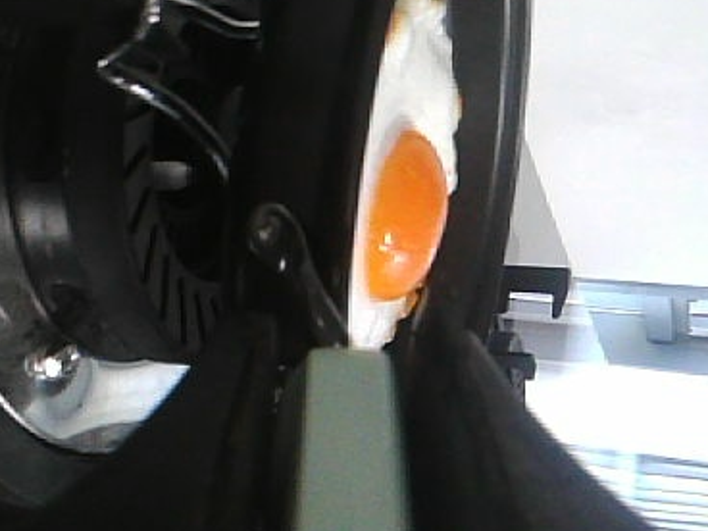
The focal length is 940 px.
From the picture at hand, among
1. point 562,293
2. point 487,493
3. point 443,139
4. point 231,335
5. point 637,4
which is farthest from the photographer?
point 562,293

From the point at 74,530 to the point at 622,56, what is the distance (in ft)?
2.148

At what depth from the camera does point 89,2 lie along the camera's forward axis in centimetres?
14.3

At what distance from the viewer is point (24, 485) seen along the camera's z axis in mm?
221

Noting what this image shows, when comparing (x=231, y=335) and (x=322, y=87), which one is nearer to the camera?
(x=231, y=335)

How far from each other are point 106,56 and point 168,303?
0.248 ft

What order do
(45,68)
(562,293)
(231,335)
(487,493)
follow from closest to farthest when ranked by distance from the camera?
1. (487,493)
2. (231,335)
3. (45,68)
4. (562,293)

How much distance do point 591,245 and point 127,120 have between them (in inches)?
36.70

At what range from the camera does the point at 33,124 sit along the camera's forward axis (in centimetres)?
19.1

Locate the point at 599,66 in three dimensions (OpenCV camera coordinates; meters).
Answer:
(0.181, -0.147, 0.685)

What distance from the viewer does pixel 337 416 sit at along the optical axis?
0.325 feet

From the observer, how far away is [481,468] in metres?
0.087

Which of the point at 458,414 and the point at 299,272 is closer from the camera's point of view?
the point at 458,414

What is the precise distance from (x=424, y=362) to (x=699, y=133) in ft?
2.344

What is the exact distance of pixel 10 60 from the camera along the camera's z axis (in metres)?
0.189

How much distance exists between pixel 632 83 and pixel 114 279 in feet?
1.905

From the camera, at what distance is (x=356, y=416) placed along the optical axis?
99 mm

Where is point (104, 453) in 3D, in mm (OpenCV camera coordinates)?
(-63, 47, 245)

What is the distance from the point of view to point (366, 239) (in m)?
0.223

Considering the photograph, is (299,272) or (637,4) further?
(637,4)

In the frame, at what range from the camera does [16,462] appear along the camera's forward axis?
217 millimetres

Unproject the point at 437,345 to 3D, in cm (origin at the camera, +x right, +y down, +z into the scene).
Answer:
(1.0, 0.9, 11.1)

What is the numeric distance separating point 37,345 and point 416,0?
121 mm
